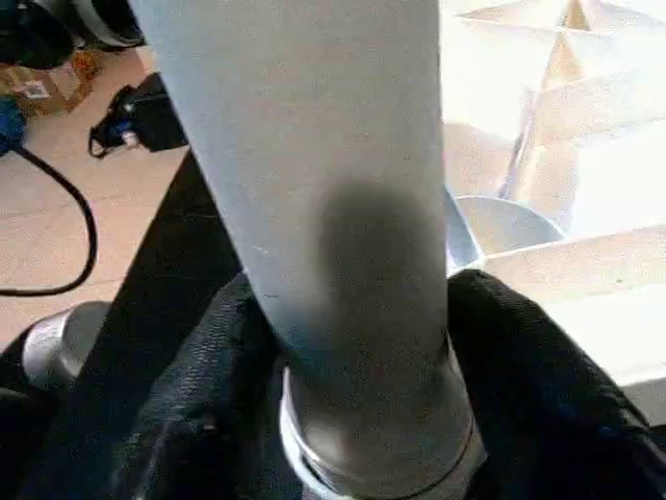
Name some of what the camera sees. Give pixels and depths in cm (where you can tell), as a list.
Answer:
- floor [62, 208]
- leg [333, 156]: 6.0 cm

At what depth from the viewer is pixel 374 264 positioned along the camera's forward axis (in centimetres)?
7.1

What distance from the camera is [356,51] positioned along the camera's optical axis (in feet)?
0.17

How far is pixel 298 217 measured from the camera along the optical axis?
0.07 metres

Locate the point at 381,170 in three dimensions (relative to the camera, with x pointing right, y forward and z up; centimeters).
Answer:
(0.7, 6.3, 1.3)

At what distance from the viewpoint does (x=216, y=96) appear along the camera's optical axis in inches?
2.22

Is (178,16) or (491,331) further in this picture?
(491,331)

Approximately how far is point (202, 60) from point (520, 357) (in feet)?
0.23

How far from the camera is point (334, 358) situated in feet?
0.28

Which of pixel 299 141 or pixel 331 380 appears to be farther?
pixel 331 380

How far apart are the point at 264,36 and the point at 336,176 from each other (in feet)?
0.07

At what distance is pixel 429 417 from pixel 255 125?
8.1 cm

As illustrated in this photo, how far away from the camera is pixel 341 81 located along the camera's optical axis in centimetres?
5.4

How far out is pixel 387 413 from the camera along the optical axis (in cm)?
9.6

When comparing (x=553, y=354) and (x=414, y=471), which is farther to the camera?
(x=414, y=471)

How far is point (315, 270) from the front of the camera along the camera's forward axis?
0.234 ft

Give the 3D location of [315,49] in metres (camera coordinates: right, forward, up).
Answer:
(-0.002, 0.051, 0.025)
